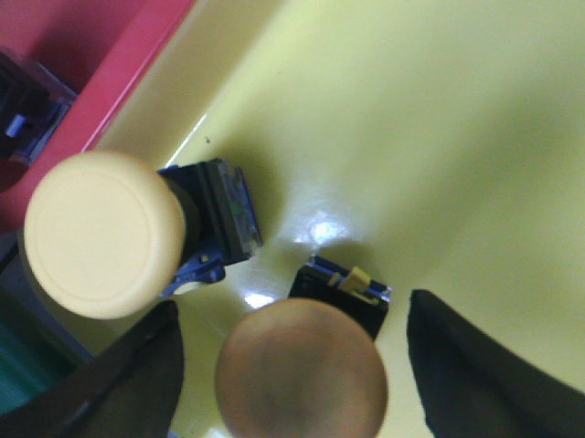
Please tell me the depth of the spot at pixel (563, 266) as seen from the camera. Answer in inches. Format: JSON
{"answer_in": 6.1}
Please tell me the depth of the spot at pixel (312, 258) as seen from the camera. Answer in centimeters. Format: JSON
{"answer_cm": 16.5}
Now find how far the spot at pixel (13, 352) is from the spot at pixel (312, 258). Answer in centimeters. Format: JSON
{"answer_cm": 9.5}
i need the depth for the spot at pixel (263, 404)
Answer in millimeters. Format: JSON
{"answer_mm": 97}
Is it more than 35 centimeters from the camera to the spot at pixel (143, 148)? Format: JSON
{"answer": false}
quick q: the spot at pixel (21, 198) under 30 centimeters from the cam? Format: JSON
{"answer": true}
